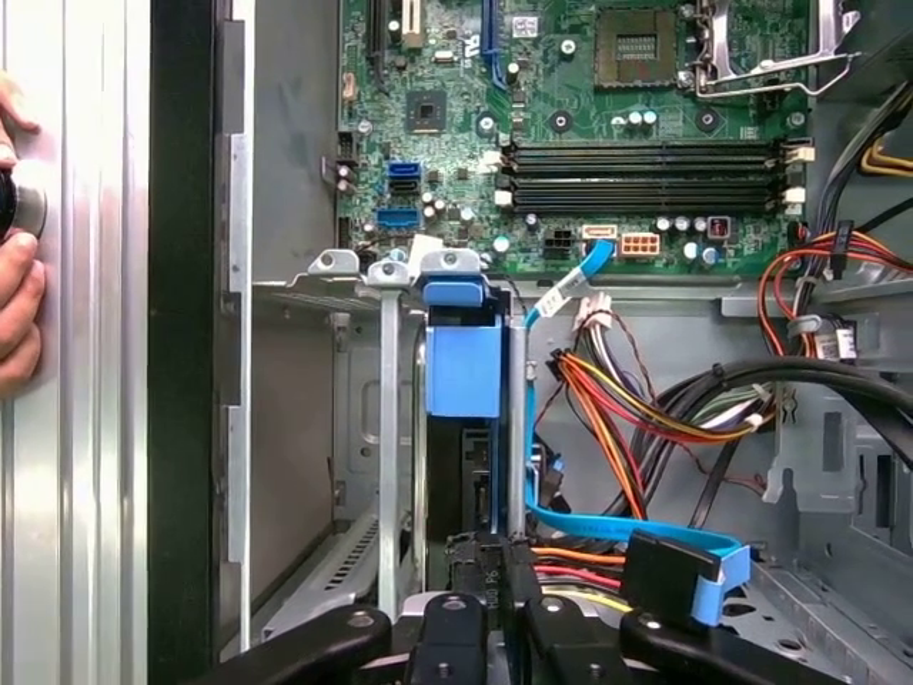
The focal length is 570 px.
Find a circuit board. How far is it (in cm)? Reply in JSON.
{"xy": [581, 74], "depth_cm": 30.2}
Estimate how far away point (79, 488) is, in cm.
34.9
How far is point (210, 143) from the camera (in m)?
0.155
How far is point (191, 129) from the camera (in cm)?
15.5
